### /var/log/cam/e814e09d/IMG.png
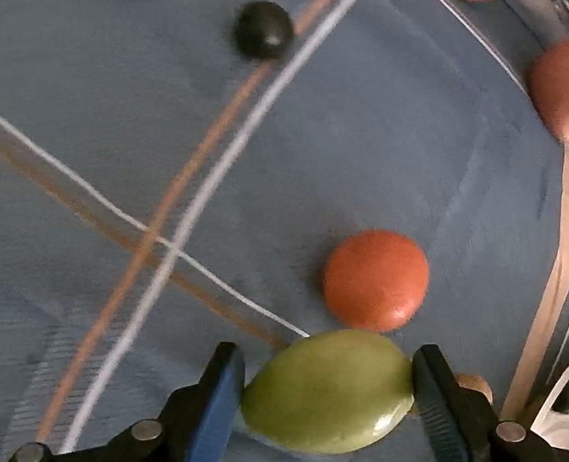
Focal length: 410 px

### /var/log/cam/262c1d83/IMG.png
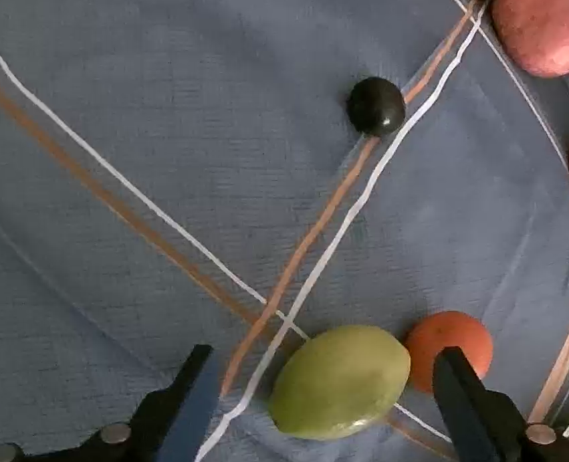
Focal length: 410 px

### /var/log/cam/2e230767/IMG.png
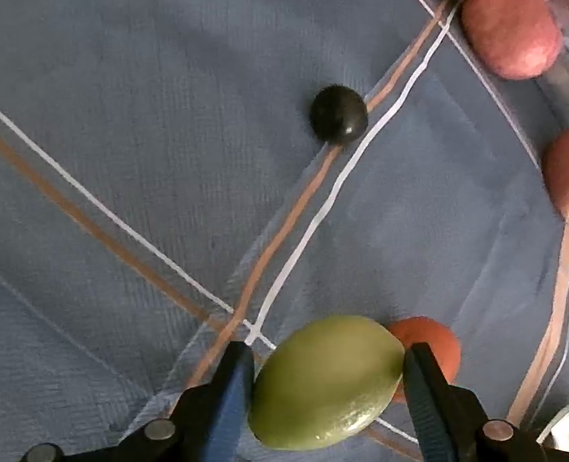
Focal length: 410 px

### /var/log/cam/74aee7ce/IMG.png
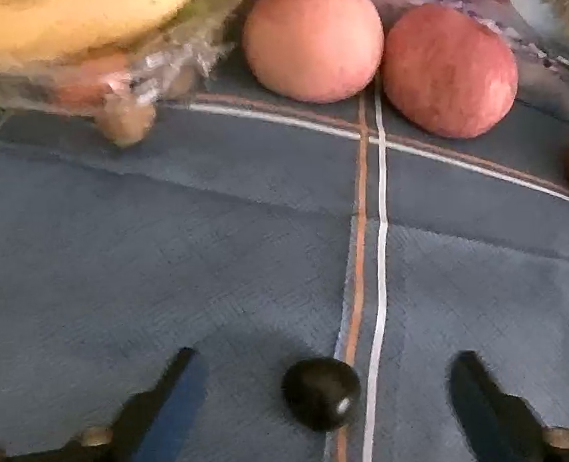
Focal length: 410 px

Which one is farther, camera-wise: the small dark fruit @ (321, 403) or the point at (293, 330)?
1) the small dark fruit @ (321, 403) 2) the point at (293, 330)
2
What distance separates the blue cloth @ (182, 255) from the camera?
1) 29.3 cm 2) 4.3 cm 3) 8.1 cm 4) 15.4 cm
4
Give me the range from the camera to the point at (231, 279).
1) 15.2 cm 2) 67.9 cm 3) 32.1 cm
1
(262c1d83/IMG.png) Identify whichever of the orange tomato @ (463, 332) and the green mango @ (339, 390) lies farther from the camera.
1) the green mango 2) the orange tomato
2
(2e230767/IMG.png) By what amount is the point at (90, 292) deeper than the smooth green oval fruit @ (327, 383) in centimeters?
2.1 cm
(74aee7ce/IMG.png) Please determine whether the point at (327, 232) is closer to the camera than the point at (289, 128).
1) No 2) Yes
2
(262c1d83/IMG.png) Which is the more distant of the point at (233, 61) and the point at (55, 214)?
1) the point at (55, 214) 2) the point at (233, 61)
2
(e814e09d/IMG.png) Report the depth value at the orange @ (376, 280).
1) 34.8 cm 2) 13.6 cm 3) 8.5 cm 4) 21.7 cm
2
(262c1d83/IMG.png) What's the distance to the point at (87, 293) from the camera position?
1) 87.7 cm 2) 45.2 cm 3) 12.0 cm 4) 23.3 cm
3
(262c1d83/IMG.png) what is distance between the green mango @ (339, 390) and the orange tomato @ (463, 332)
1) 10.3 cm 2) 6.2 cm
2
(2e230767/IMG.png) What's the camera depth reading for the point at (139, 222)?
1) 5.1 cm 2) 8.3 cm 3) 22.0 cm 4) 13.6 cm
4
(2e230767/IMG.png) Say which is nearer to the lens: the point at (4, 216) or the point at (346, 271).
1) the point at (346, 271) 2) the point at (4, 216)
2
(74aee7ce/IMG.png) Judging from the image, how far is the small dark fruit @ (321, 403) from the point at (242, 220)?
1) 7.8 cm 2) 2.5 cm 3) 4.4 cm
1
